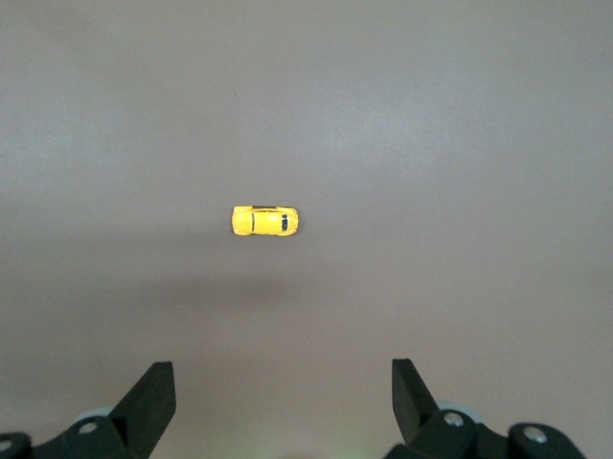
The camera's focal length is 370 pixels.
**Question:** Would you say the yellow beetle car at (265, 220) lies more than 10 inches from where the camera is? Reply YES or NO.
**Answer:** YES

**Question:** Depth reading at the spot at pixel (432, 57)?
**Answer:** 22.3 inches

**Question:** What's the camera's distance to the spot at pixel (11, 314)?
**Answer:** 25.2 inches

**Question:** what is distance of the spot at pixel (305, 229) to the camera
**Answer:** 24.0 inches

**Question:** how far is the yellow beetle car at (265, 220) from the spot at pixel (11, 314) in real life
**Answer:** 19.1 inches

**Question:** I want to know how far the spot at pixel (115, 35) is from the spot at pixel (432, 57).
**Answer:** 19.4 inches

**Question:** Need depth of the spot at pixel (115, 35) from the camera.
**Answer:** 22.5 inches

